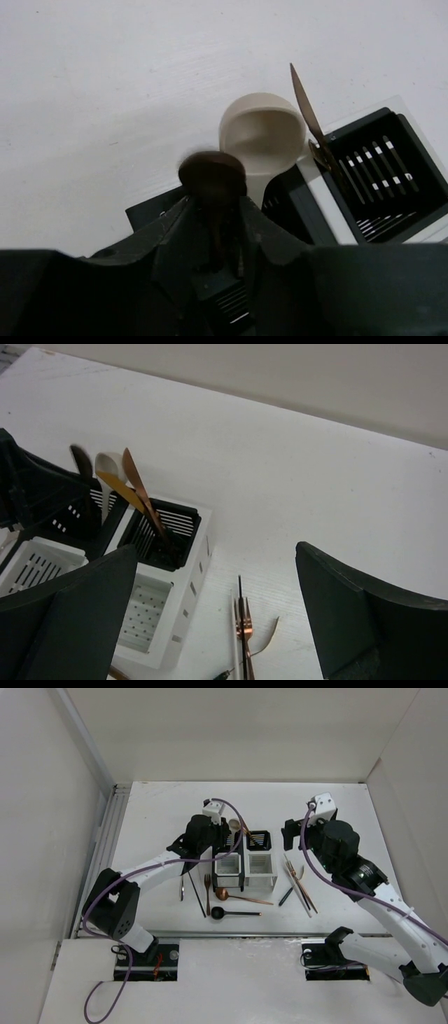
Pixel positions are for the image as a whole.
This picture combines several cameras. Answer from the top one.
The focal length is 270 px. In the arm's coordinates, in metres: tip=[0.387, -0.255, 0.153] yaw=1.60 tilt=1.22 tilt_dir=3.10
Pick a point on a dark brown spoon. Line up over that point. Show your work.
Dark brown spoon: at (212, 171)
Spot straight below the gripper: (215, 201)
Error right in the picture: about -0.005 m
Error up in the picture: about 0.009 m
Picture right, in the arm's axes = (cos(yaw), sin(yaw)) = (cos(1.60), sin(1.60)) = (-0.029, 1.000)
Picture up, in the arm's axes = (-sin(yaw), cos(yaw)) = (-1.000, -0.029)
Move = error right * picture right + error up * picture up = -0.005 * (-0.029, 1.000) + 0.009 * (-1.000, -0.029) = (-0.009, -0.005) m
New position = tip + move = (0.387, -0.255) + (-0.009, -0.005) = (0.378, -0.260) m
Distance to move = sqrt((-0.009)^2 + (-0.005)^2) = 0.010 m
Lined up before moving (within 0.02 m)? 0.010 < 0.02, so yes
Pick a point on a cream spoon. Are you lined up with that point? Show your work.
Cream spoon: at (262, 133)
Spot straight below the gripper: (215, 201)
Error right in the picture: about 0.021 m
Error up in the picture: about 0.031 m
Picture right, in the arm's axes = (cos(yaw), sin(yaw)) = (cos(1.60), sin(1.60)) = (-0.029, 1.000)
Picture up, in the arm's axes = (-sin(yaw), cos(yaw)) = (-1.000, -0.029)
Move = error right * picture right + error up * picture up = 0.021 * (-0.029, 1.000) + 0.031 * (-1.000, -0.029) = (-0.032, 0.020) m
New position = tip + move = (0.387, -0.255) + (-0.032, 0.020) = (0.355, -0.235) m
Distance to move = sqrt((-0.032)^2 + 0.020^2) = 0.038 m
Lined up (within 0.02 m)? 0.038 >= 0.02, so no
